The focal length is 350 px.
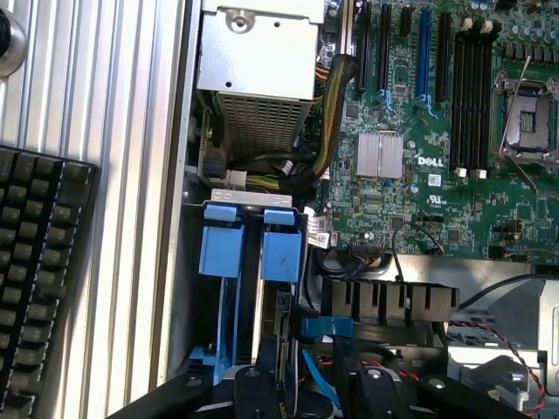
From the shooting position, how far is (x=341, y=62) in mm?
253

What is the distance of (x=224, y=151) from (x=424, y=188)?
20.5 centimetres

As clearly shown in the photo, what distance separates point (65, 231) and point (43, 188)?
43 mm

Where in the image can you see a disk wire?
(325, 326)

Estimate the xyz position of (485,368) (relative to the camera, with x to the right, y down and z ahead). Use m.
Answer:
(0.133, 0.101, 0.220)

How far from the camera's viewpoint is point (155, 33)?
0.345 metres

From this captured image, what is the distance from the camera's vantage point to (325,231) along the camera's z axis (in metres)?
0.264

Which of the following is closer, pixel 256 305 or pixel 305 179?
pixel 256 305

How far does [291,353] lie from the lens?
192 mm

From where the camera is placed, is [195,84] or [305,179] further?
[305,179]

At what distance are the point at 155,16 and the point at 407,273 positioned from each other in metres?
0.362

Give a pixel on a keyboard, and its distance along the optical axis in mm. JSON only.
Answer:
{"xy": [39, 279], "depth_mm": 292}

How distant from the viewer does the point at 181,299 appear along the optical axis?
0.641 feet

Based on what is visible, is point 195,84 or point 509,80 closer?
point 195,84

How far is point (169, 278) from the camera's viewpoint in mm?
167

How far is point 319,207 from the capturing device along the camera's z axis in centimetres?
27.4

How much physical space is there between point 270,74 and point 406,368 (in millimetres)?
218

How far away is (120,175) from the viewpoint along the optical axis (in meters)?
0.336

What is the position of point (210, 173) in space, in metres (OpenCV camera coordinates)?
(-0.040, -0.024, 0.203)
